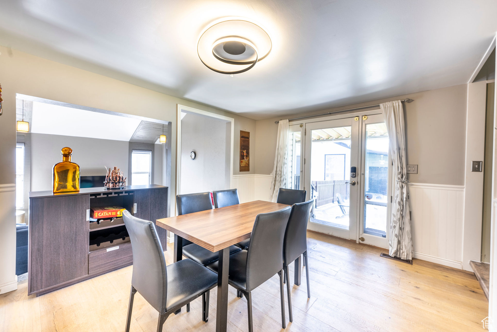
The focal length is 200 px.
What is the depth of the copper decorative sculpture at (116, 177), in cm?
247.1
